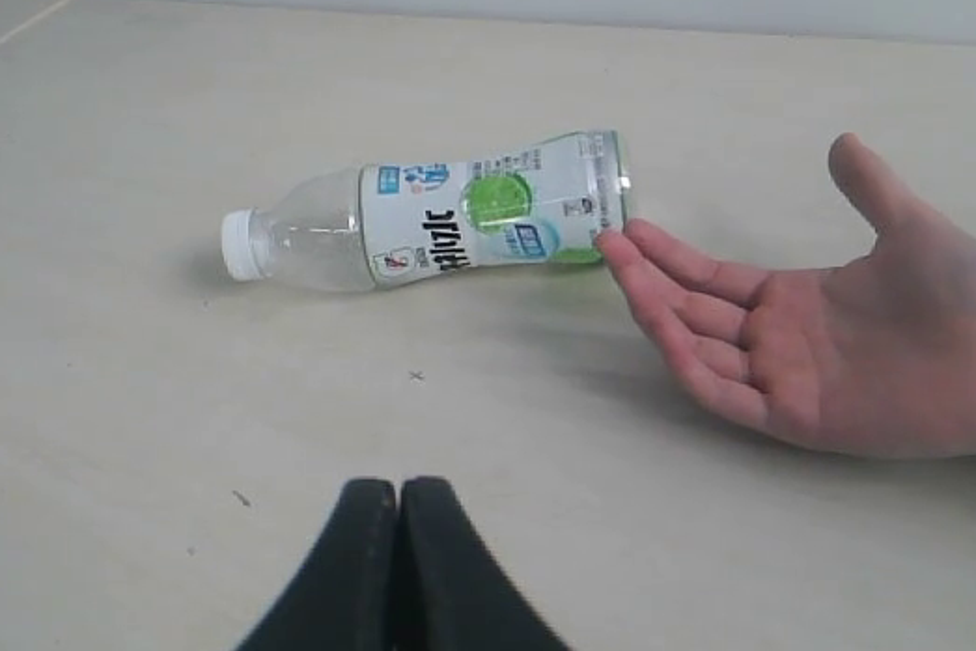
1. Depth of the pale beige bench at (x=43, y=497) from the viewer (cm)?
roughly 46.3 cm
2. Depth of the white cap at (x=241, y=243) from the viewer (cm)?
roughly 52.1 cm
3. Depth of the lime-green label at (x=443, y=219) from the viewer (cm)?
roughly 48.1 cm
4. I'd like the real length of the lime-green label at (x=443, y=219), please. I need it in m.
roughly 0.134 m
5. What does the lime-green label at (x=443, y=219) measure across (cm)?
roughly 5.8 cm
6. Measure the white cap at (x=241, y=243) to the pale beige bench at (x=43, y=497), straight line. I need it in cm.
roughly 16.8 cm
